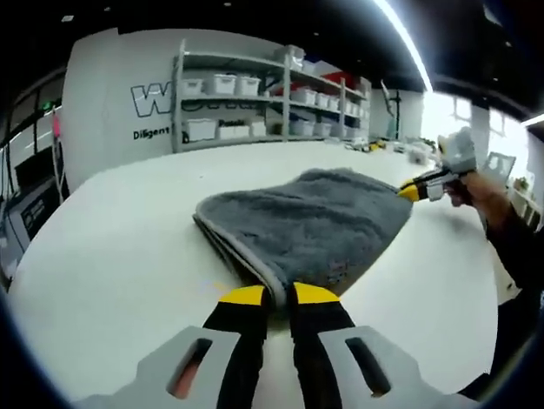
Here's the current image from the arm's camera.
### how far is the surface at (302, 150) from the surface at (352, 79) in real life
516.8 centimetres

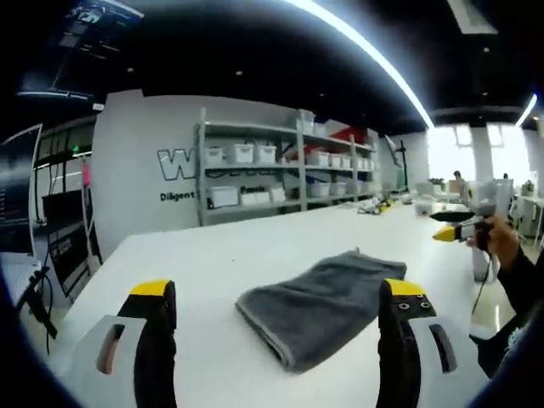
### how far is the surface at (388, 127) from the surface at (347, 85) in real life
304.2 centimetres

